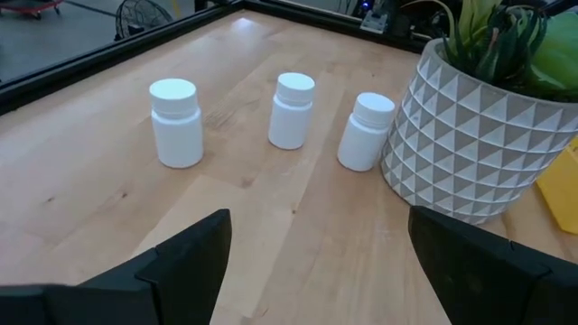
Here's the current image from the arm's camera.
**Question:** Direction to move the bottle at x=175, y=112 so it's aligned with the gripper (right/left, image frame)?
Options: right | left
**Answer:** right

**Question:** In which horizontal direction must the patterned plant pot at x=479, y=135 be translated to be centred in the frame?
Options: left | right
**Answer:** left

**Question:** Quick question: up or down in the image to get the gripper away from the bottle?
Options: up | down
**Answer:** down

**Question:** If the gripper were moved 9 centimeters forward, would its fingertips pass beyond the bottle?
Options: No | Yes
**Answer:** No

